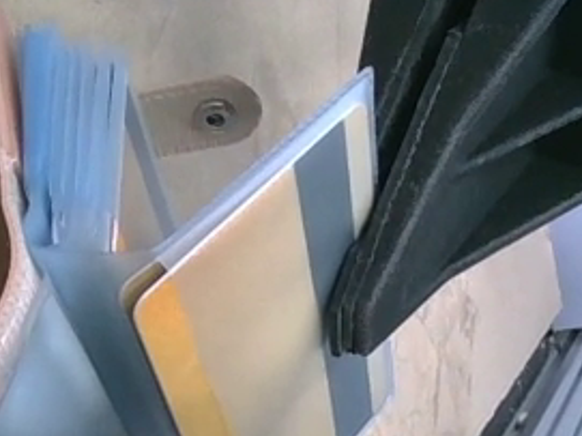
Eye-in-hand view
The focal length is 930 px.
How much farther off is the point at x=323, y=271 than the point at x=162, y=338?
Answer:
Approximately 3 cm
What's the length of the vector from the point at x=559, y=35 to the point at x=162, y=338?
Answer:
Approximately 11 cm
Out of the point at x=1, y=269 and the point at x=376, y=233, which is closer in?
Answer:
The point at x=376, y=233
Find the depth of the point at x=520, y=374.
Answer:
Approximately 57 cm
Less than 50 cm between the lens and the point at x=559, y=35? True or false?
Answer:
True
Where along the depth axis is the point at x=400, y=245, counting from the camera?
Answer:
Approximately 17 cm
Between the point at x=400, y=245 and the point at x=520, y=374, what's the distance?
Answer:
Approximately 43 cm
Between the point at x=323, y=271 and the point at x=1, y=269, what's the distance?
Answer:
Approximately 8 cm
